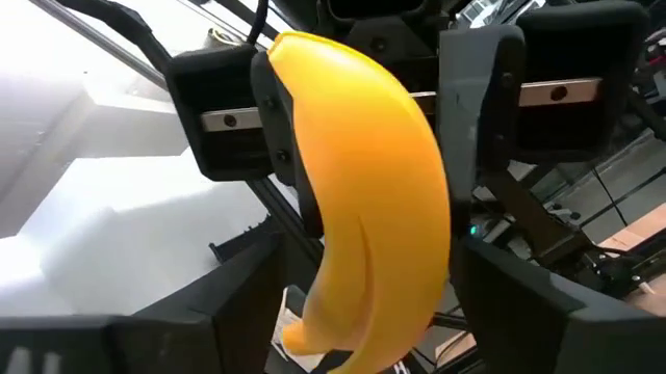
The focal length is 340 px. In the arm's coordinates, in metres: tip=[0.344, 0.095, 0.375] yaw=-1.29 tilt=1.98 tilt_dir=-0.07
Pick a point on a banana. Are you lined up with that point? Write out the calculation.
Banana: pixel (366, 143)
Going straight down, the gripper lands at: (372, 244)
Error right in the picture ≈ 0.006 m
Error up in the picture ≈ -0.053 m (as if seen from straight overhead; perspective puts the point's pixel above the landing spot)
Picture right, in the arm's axes = (cos(yaw), sin(yaw)) = (cos(-1.29), sin(-1.29)) = (0.277, -0.961)
Picture up, in the arm's axes = (-sin(yaw), cos(yaw)) = (0.961, 0.277)
Move = error right × picture right + error up × picture up = 0.006 × (0.277, -0.961) + (-0.053) × (0.961, 0.277) = (-0.049, -0.020) m
Target = tip + move = (0.344, 0.095) + (-0.049, -0.020) = (0.295, 0.075) m
Distance to move = √((-0.049)² + (-0.020)²) = 0.053 m
Lined up (within 0.02 m)? 0.053 ≥ 0.02, so no
